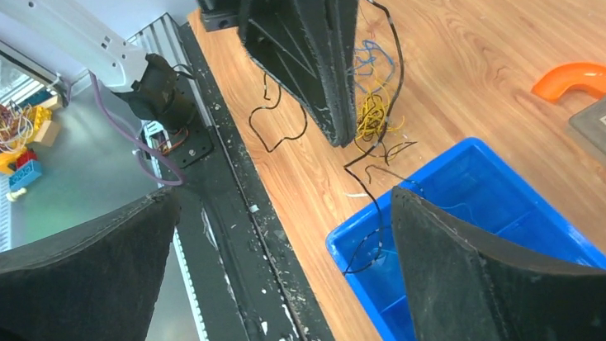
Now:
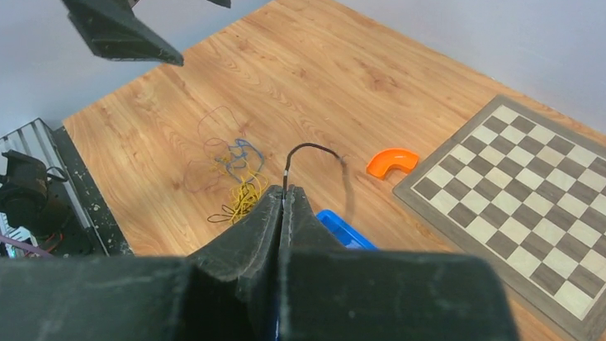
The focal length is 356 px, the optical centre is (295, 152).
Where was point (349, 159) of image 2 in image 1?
[508, 73]
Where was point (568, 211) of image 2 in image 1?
out of view
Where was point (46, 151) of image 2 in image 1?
[174, 47]
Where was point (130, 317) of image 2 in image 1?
on the gripper
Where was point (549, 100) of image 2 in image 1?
out of view
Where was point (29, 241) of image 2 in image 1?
[162, 133]
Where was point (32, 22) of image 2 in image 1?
out of view
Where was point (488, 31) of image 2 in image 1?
out of view
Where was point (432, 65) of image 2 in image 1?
out of view
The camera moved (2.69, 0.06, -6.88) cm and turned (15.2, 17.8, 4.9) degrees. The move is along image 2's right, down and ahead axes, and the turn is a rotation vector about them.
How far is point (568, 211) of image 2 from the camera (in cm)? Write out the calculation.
Match in image 1: out of view, so can't triangulate
Depth by eye ≈ 48.9 cm
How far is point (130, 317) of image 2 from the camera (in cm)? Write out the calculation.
Match in image 1: it moves with the camera, so can't triangulate
Depth by eye ≈ 3.0 cm
